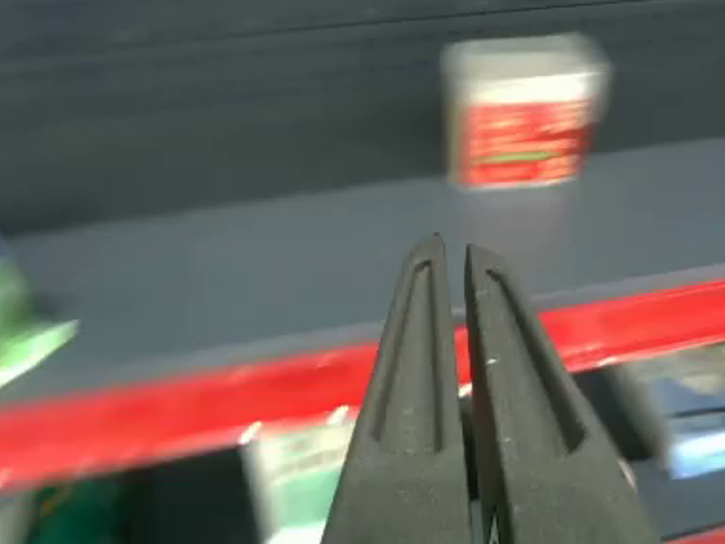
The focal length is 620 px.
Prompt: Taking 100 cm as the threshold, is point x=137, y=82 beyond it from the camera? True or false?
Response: false

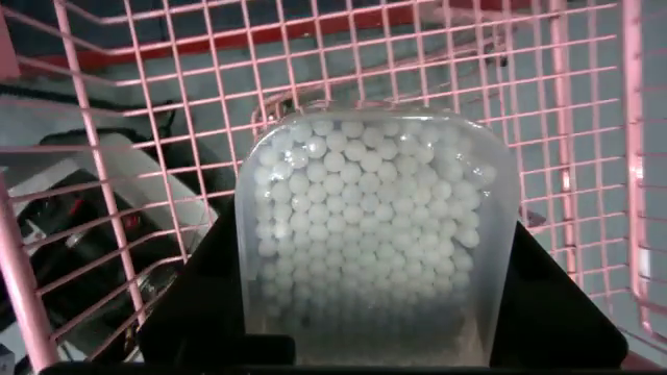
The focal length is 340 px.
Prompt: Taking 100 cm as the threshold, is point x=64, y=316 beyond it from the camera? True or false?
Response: false

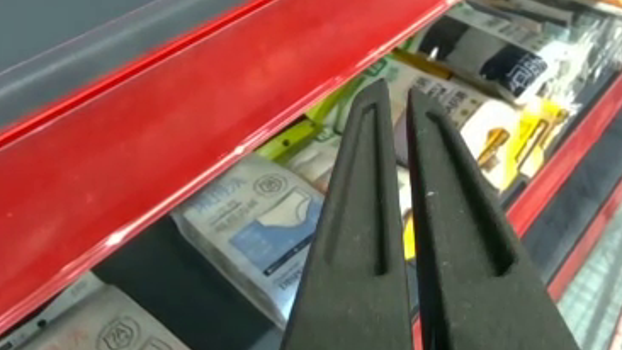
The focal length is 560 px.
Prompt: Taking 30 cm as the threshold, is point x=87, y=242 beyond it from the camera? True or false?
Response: false

